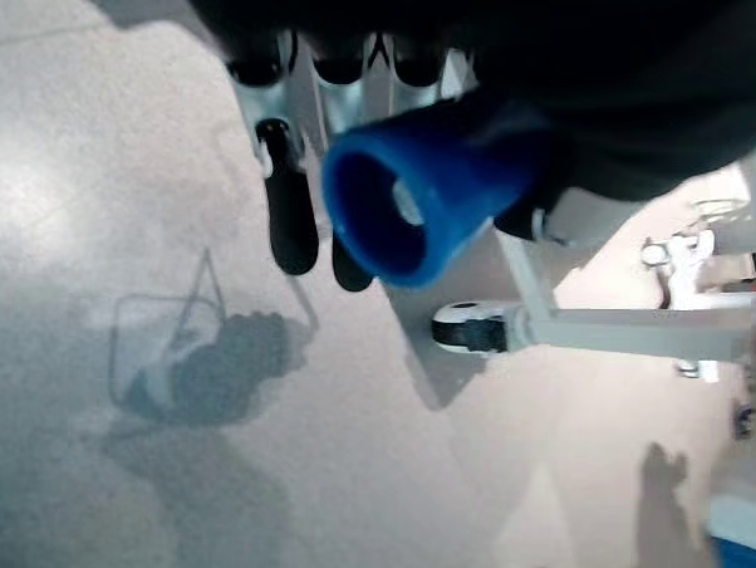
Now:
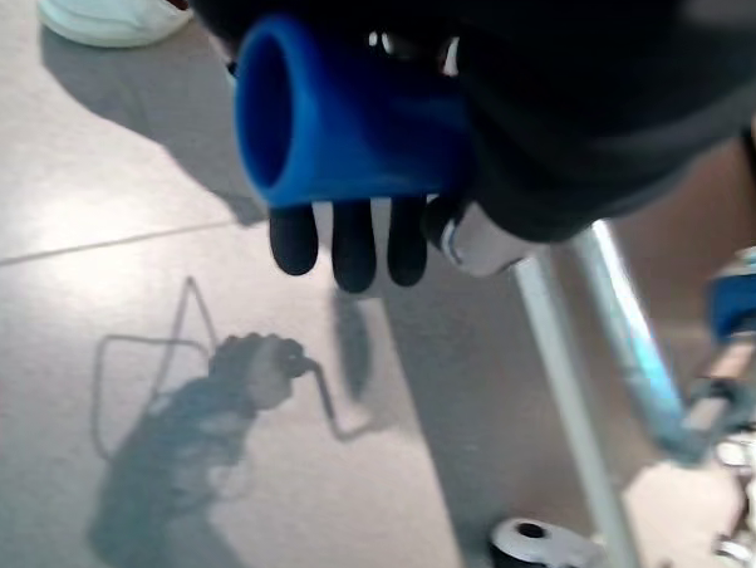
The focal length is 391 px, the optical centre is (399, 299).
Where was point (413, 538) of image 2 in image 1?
[360, 324]
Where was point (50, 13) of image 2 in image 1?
out of view
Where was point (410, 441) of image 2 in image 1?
hidden
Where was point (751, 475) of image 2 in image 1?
[671, 271]
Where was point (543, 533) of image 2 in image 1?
[474, 304]
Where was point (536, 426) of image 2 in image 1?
hidden
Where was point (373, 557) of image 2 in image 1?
[324, 340]
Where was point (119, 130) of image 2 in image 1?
out of view
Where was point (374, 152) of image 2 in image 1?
on the gripper
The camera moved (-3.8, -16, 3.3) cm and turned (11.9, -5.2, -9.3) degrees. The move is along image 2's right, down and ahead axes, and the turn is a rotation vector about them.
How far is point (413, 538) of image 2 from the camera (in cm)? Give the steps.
Match in image 1: (360, 324)
Lens distortion: small
Corrected for the turn = (360, 324) rotated by (-11.9, 5.2, 9.3) degrees = (385, 403)
Shift in y = 403 − 538 = -135 px
Pixels from centre = 403 − 299 = 104 px
Depth = (focal length × move down − pixels from centre × move ahead) ÷ shift = (391 × (-16) − 104 × 3.3) ÷ (-135) = (-6256 − 343.2) ÷ (-135) = -6599.2 ÷ (-135) = 48.9 cm
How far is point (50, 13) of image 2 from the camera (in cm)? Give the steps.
Match in image 1: out of view, so can't triangulate
Depth ≈ 38.6 cm
